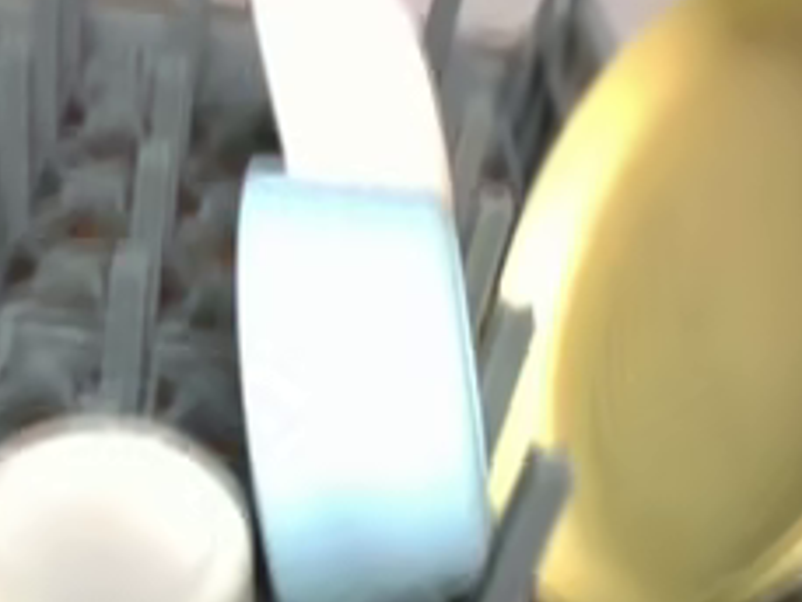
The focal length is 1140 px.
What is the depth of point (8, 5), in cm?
51.4
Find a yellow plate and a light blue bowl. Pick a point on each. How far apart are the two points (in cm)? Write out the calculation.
Yellow plate: at (758, 225), depth ≈ 30.0 cm
Light blue bowl: at (365, 456), depth ≈ 23.3 cm
Offset in the image plane ≈ 11.6 cm
Depth offset = 30.0 - 23.3 = 6.7 cm
Total distance = sqrt(offset in the image plane^2 + depth offset^2) = sqrt(11.6^2 + 6.7^2) = 13.4 cm
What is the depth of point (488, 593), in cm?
28.6
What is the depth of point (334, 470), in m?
0.232
